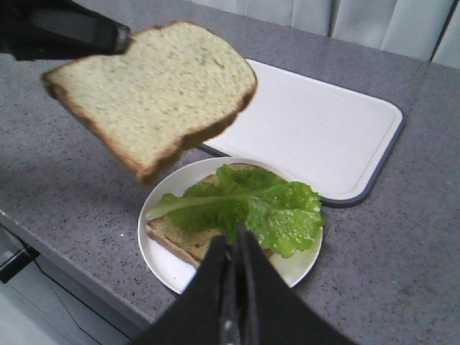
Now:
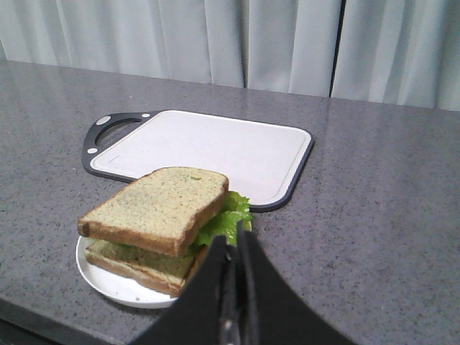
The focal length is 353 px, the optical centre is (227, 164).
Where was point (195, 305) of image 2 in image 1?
on the gripper
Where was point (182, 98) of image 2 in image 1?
[256, 42]
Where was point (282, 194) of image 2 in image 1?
[360, 189]
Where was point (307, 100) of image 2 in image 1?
[403, 62]
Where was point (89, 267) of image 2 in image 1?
[149, 241]
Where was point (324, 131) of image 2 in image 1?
[418, 109]
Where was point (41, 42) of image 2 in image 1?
out of view
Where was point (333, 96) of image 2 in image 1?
[435, 61]
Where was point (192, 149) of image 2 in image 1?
[262, 113]
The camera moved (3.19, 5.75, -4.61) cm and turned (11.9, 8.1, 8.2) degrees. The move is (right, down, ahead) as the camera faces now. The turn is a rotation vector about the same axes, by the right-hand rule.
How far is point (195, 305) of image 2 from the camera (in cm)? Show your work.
Same point in image 1: it moves with the camera, so can't triangulate
Estimated depth ≈ 7.4 cm
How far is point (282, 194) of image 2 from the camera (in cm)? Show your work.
Same point in image 1: (360, 189)
Lens distortion: small
Corrected for the turn = (360, 189) rotated by (-11.9, -8.1, -8.2) degrees = (316, 246)
Shift in y = 246 - 194 = 52 px
Pixels from centre = 246 - 164 = 82 px
Depth = (focal length · move down - pixels from centre · move ahead) / shift = (353 · 5.75 - 82 · (-4.61)) / 52 = (2029.75 - (-378.02)) / 52 = 2407.77 / 52 = 46.3 cm
